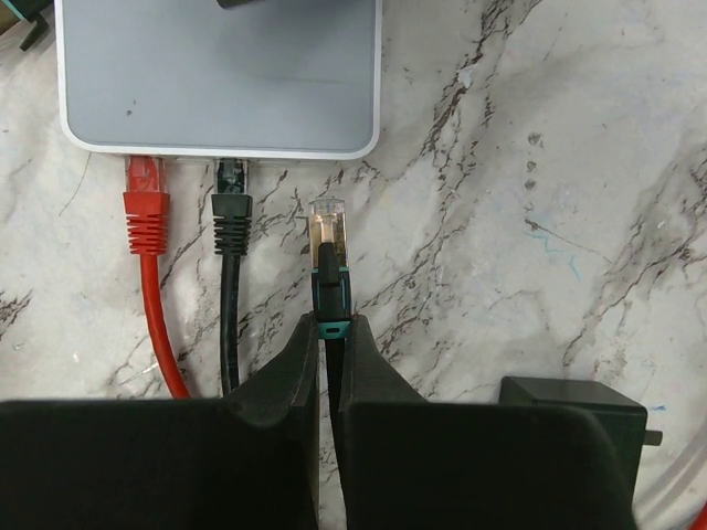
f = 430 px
[INFO] the point at (464, 268) depth value: 178 millimeters
[INFO] the point at (337, 358)–the point at (54, 182) distance: 125 millimeters
[INFO] the point at (9, 216) distance from lens: 159 millimeters
[INFO] Euclidean the point at (464, 268)–the point at (9, 216): 175 millimeters
